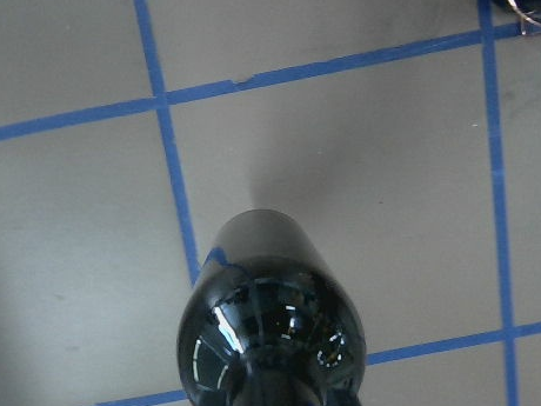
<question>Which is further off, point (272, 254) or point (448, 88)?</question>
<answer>point (448, 88)</answer>
